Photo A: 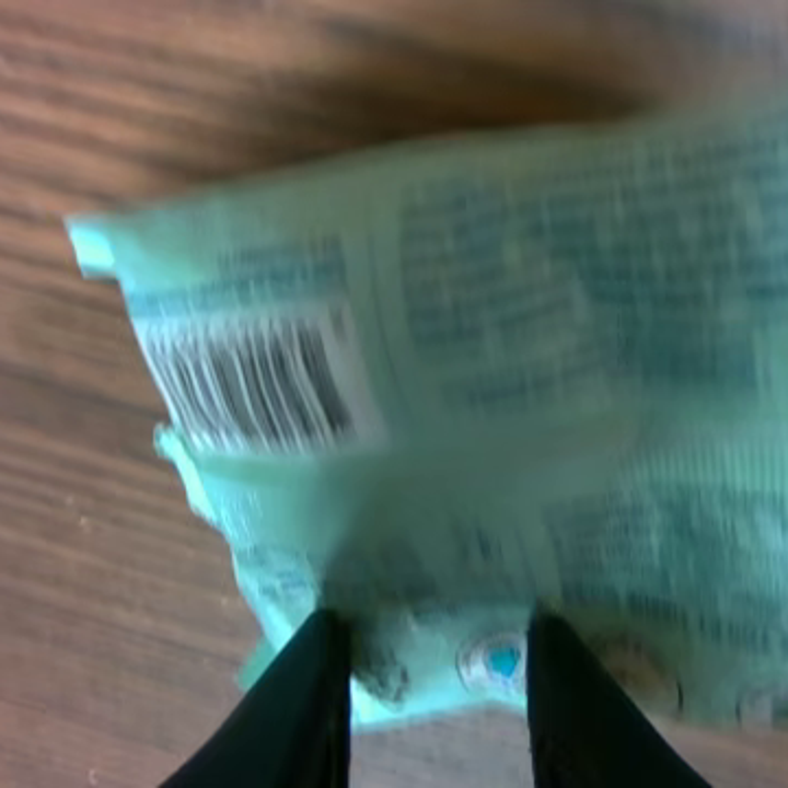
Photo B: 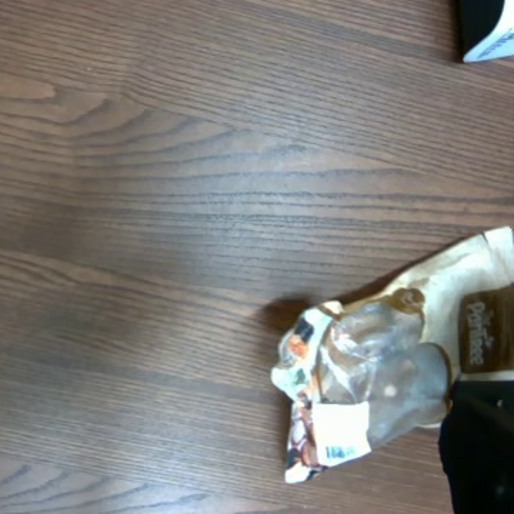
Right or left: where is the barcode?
Right
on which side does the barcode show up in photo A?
Left
